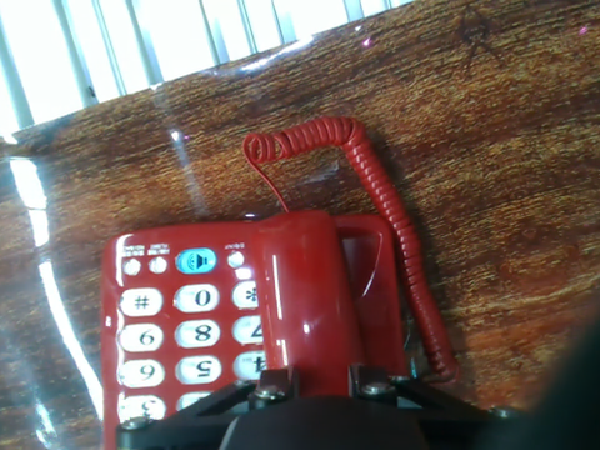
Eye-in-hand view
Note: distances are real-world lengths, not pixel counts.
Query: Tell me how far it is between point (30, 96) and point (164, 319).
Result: ~15.2 cm
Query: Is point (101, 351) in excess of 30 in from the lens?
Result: No.
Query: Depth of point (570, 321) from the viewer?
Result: Somewhere near 32.3 cm.
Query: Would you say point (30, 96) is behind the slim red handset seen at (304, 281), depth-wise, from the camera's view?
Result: Yes.
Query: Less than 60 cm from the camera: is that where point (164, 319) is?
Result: Yes.
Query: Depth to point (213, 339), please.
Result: Approximately 30.1 cm.
